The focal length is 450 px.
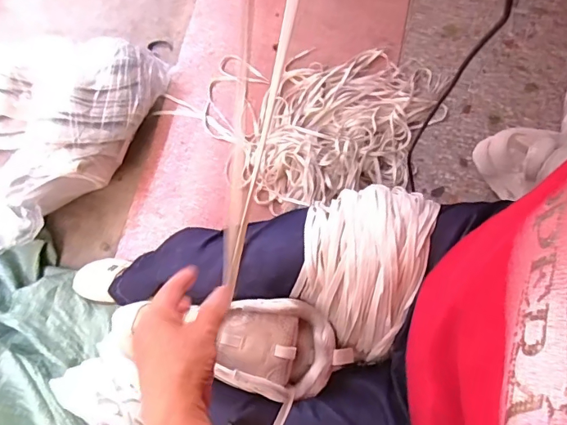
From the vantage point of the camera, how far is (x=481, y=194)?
37.48 inches

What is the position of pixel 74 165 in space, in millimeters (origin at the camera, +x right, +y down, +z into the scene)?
(-378, -85, 838)

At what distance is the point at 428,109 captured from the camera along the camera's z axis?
38.52 inches

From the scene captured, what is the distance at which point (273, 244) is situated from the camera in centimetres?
48.1

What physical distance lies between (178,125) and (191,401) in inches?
31.63

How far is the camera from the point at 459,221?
45.3cm

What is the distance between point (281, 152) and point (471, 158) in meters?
0.405

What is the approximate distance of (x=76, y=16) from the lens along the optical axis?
1.097 meters

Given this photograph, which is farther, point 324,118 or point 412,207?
point 324,118

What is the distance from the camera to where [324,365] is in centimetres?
45.1

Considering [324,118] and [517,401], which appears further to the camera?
[324,118]

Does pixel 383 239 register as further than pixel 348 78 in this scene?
No

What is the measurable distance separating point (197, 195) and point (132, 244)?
164 millimetres

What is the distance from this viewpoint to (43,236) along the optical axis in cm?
94.0

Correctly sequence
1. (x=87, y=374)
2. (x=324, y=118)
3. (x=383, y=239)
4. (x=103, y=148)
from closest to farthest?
(x=383, y=239) < (x=87, y=374) < (x=103, y=148) < (x=324, y=118)

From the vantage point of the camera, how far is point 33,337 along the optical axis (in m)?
0.849

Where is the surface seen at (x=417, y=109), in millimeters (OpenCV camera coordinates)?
(289, -223, 970)

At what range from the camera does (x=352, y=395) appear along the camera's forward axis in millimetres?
451

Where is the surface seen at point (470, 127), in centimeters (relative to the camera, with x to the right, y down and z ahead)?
(40.8, -18.5, 98.2)

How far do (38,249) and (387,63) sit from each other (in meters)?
0.843

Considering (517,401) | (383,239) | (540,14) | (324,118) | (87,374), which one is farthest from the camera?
(540,14)

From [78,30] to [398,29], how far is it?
764 mm

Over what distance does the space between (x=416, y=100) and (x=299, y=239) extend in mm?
625
